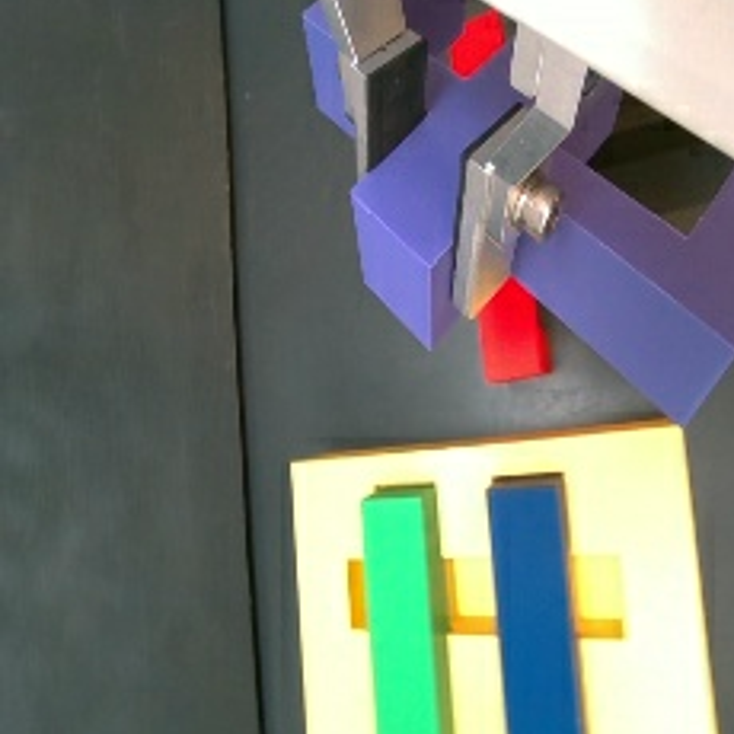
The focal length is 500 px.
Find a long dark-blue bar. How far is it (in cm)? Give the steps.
Location: (528, 521)
Edge pixels: (500, 614), (570, 608)
Span in the image = √((570 - 500)² + (614 - 608)²) = 70 px
Real span ≈ 3.4 cm
Depth = focal length × real span / span in the image = 500 × 3.4 / 70 = 24.3 cm
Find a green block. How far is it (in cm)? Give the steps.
Location: (406, 604)
Edge pixels: (368, 619), (444, 613)
Span in the image = √((444 - 368)² + (619 - 613)²) = 76 px
Real span ≈ 4.3 cm
Depth = focal length × real span / span in the image = 500 × 4.3 / 76 = 28.3 cm
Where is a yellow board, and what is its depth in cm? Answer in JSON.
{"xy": [630, 518], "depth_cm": 25.9}
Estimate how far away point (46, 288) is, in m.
0.347
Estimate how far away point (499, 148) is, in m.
0.125
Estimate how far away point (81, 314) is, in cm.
35.6
